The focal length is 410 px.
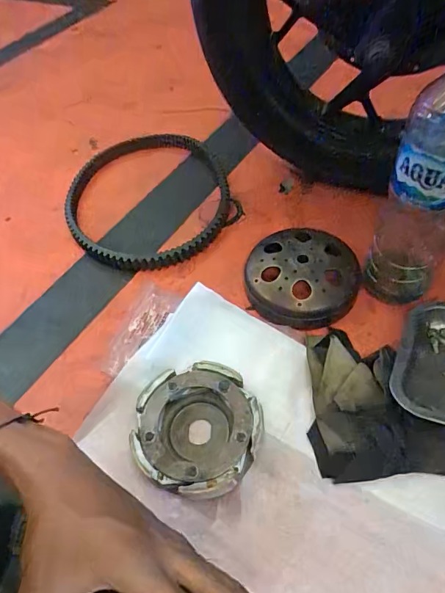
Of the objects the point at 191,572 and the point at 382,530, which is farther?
the point at 382,530

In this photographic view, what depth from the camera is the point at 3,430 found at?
0.896 feet

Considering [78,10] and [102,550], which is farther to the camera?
[78,10]

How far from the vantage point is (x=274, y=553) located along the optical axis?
0.398 meters

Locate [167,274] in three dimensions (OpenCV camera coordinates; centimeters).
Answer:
(-8.1, -3.3, 60.9)

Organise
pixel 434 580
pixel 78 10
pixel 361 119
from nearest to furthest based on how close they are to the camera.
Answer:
pixel 434 580
pixel 361 119
pixel 78 10

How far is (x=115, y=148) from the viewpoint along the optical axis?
2.815ft

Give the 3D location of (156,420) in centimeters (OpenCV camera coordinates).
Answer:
(-7.3, 13.7, 45.4)

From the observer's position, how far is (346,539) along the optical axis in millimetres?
396

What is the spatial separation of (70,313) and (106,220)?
14.40 inches

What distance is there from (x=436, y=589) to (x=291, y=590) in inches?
5.00

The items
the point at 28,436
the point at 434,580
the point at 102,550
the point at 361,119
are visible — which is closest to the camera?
the point at 102,550

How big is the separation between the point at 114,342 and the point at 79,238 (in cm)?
21.6

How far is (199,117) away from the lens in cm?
105.0

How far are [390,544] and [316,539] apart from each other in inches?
2.69

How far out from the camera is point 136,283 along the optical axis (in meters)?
0.603

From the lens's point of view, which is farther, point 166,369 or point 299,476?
point 166,369

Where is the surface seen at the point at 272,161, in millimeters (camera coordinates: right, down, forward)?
(88, -236, 720)

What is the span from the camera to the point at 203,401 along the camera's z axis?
48.1cm

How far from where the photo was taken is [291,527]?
1.341 ft

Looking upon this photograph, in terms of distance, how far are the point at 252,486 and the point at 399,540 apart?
14.5 centimetres

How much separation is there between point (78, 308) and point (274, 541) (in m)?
0.403

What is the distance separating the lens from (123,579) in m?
0.236
